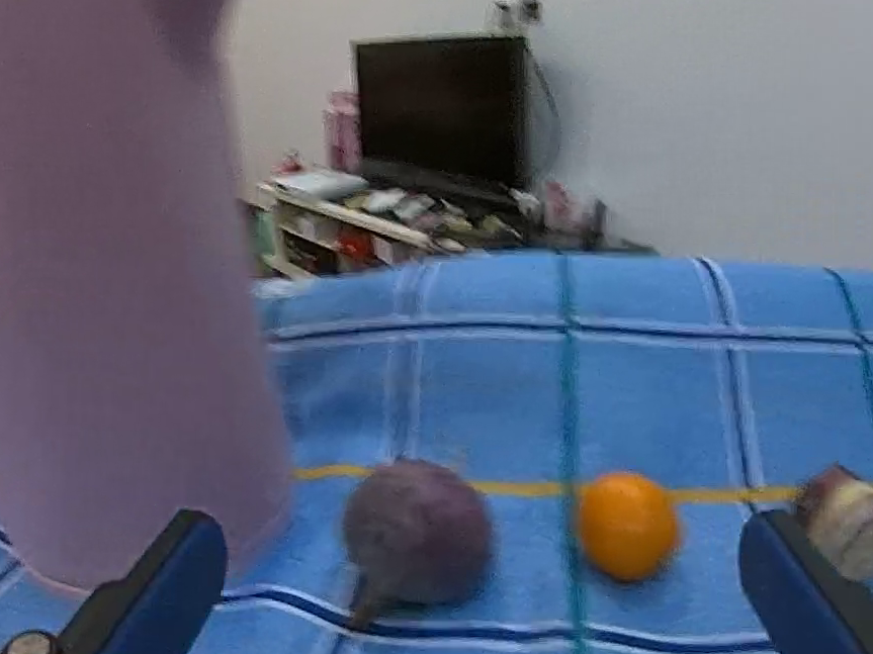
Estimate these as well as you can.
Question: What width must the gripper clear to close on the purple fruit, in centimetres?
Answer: 4.8 centimeters

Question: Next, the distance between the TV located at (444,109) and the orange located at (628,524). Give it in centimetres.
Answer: 176.8 centimeters

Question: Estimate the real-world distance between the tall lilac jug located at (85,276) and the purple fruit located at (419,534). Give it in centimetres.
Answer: 12.4 centimeters

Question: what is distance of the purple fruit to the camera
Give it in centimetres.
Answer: 17.9 centimeters

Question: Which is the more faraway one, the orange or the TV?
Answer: the TV

